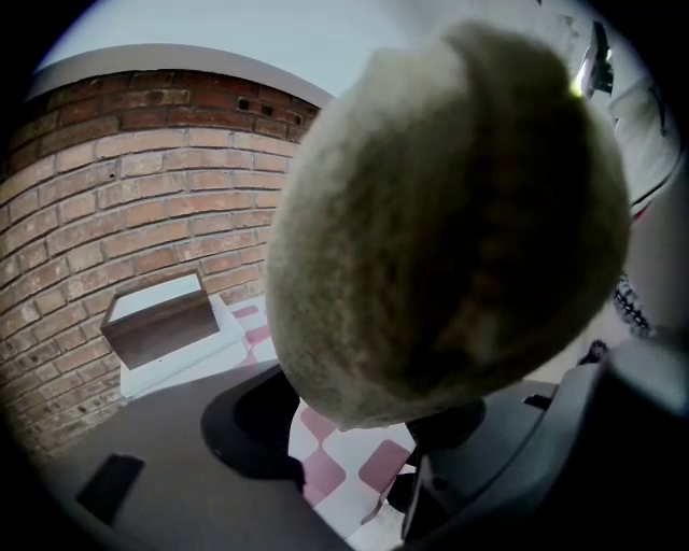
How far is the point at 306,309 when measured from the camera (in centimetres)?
6.4

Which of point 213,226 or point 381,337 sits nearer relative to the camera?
point 381,337

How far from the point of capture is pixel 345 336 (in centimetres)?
6.1

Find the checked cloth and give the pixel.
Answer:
(346, 475)

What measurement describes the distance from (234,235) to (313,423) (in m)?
0.513

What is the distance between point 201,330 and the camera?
0.780 ft

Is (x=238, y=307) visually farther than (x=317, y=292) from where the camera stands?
Yes

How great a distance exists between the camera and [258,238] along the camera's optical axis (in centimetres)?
49.0

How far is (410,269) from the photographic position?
1.88 inches

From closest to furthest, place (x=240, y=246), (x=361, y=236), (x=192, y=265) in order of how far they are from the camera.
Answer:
1. (x=361, y=236)
2. (x=192, y=265)
3. (x=240, y=246)

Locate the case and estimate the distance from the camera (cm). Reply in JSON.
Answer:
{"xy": [453, 216], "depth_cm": 4.2}

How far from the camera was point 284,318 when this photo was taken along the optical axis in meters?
0.070

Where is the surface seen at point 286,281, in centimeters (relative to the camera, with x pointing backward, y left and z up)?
(-6.5, 2.3, -0.1)

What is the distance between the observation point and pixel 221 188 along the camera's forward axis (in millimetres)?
348

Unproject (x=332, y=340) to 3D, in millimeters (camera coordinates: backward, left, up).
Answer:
(-63, 5, -25)

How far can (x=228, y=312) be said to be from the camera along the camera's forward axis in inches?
12.67

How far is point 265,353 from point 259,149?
1.873ft

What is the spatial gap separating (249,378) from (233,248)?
1.586 ft

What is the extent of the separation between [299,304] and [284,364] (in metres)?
0.041
